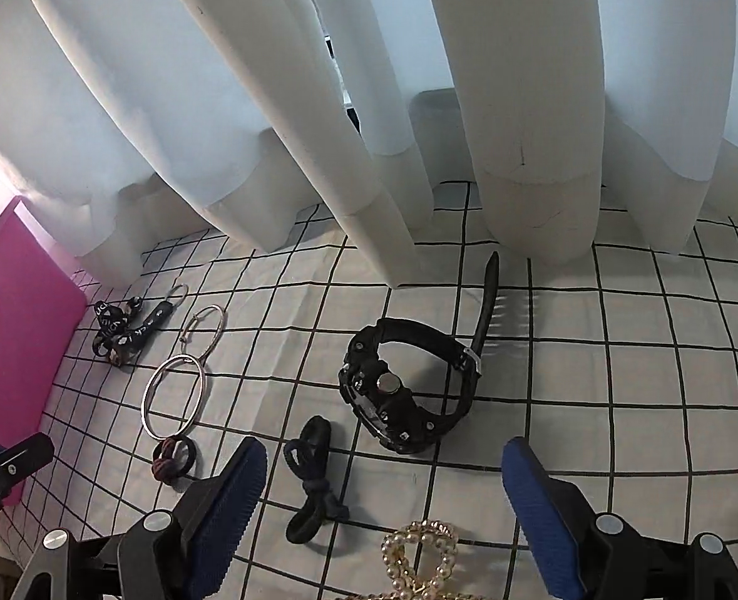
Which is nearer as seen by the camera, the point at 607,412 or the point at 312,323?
the point at 607,412

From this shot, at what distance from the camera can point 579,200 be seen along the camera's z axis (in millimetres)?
195

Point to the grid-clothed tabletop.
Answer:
(665, 376)

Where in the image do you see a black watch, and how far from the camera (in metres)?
(401, 390), 0.163 metres

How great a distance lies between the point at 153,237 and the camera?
43.2cm

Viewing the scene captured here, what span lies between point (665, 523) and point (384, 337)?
177 mm

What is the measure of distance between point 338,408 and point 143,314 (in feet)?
0.854

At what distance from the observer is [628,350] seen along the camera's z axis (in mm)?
185

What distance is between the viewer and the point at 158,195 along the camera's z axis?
0.381 m

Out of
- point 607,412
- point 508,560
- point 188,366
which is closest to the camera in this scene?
point 508,560

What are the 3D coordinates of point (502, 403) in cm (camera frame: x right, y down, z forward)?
(7.2, 5.4, 19.2)

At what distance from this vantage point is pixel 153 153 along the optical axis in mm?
251

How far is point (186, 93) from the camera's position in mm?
236

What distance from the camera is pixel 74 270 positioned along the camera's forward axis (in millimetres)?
512

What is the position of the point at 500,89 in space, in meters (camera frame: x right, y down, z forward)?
(0.062, -0.105, 0.161)

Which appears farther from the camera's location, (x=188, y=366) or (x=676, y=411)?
(x=188, y=366)

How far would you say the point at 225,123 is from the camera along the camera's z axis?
0.274 metres

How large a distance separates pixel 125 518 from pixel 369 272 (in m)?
0.266

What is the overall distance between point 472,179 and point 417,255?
10.6cm
